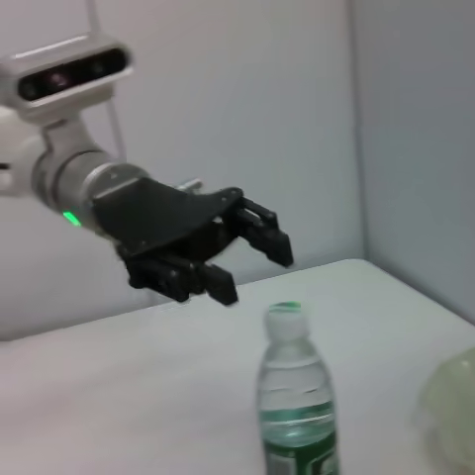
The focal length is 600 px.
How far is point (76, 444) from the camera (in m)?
0.579
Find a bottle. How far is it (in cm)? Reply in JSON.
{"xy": [295, 395], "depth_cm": 42.9}
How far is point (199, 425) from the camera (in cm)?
59.5
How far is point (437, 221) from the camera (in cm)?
78.0
